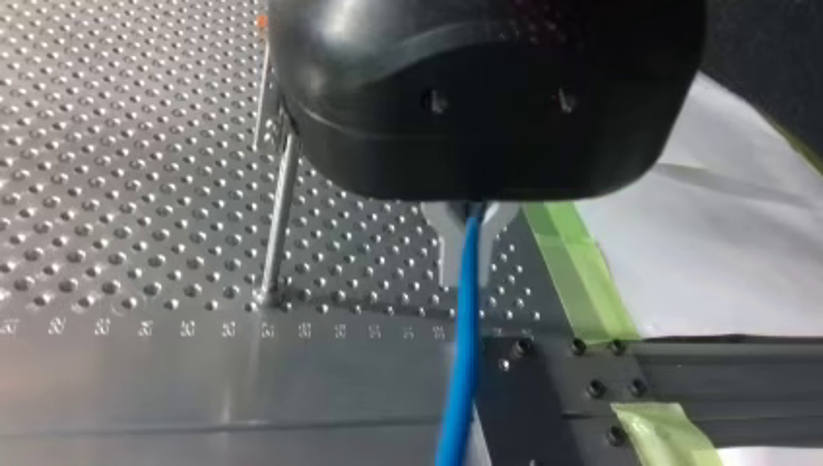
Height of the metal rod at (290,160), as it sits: 109 millimeters
